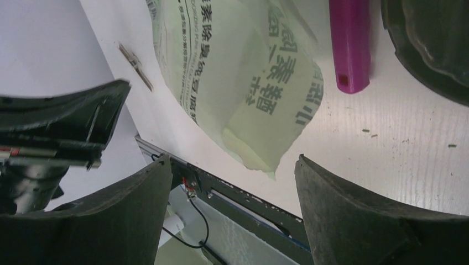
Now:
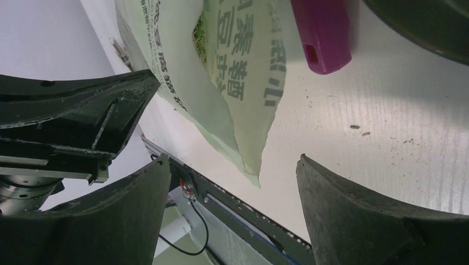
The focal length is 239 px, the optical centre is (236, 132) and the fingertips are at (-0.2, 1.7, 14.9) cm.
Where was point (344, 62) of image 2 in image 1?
[365, 85]
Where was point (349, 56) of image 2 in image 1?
[368, 81]
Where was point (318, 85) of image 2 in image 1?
[338, 99]
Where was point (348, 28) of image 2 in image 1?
[369, 63]
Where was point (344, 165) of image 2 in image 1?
[354, 159]
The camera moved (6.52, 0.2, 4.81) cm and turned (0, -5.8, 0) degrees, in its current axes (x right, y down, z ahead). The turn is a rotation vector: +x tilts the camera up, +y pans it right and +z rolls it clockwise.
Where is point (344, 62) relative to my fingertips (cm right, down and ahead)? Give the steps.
Match in image 1: (365, 85)
Lens distortion: small
Corrected for the turn = (365, 85) rotated by (0, 5.8, 0) degrees = (398, 82)
Parallax in x = 398 - 344 = 54 px
Pixels from centre = 398 - 236 = 162 px
Depth = (focal length * move right - pixels from centre * move ahead) / parallax = (239 * 6.52 - 162 * 4.81) / 54 = (1558.28 - 779.22) / 54 = 779.06 / 54 = 14.4 cm
Right of the camera = (x - centre x) * depth / focal length = (344 - 236) * 14.4 / 239 = 6.5 cm
Down from the camera = (y - centre y) * depth / focal length = (62 - 132) * 14.4 / 239 = -4.2 cm
From the fingertips = (right, down, depth) - fingertips = (6.5, -4.2, 14.4) - (-0.2, 1.7, 14.9) = (6.7, -5.9, -0.5) cm
Would the fingertips close on that exact spot? no
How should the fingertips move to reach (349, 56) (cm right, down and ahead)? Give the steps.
Match in image 1: (368, 81)
Lens distortion: small
Corrected for the turn = (368, 81) rotated by (0, 5.8, 0) degrees = (402, 78)
Parallax in x = 402 - 349 = 53 px
Pixels from centre = 402 - 236 = 166 px
Depth = (focal length * move right - pixels from centre * move ahead) / parallax = (239 * 6.52 - 166 * 4.81) / 53 = (1558.28 - 798.46) / 53 = 759.82 / 53 = 14.3 cm
Right of the camera ≈ 6.9 cm
Down from the camera ≈ -4.7 cm
From the fingertips = (right, down, depth) - fingertips = (6.9, -4.7, 14.3) - (-0.2, 1.7, 14.9) = (7.1, -6.4, -0.6) cm
Would the fingertips close on that exact spot? no
